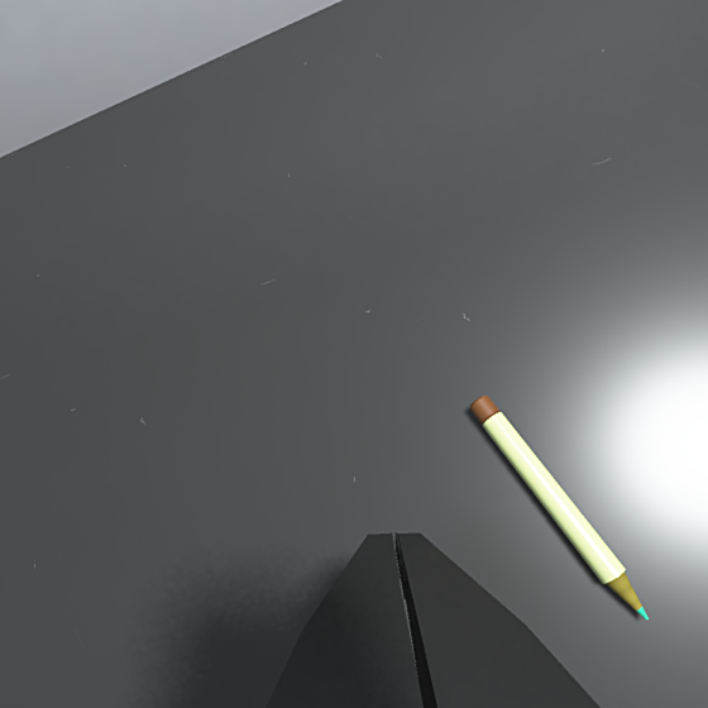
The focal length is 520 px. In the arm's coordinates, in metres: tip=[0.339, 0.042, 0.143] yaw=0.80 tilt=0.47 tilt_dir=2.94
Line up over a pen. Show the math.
Pen: pixel (556, 502)
Where the gripper would land: (433, 536)
Gap right in the image ≈ 0.055 m
Gap up in the image ≈ 0.013 m
Image right, in the arm's axes = (cos(yaw), sin(yaw)) = (cos(0.80), sin(0.80)) = (0.697, 0.717)
Image up, in the arm's axes = (-sin(yaw), cos(yaw)) = (-0.717, 0.697)
Move = gap right · image right + gap up · image up = 0.055 · (0.697, 0.717) + 0.013 · (-0.717, 0.697) = (0.029, 0.048) m
New position = tip + move = (0.339, 0.042) + (0.029, 0.048) = (0.368, 0.090) m
Distance to move = √(0.029² + 0.048²) = 0.056 m
Lined up before the move (within 0.02 m)? 0.056 ≥ 0.02, so no
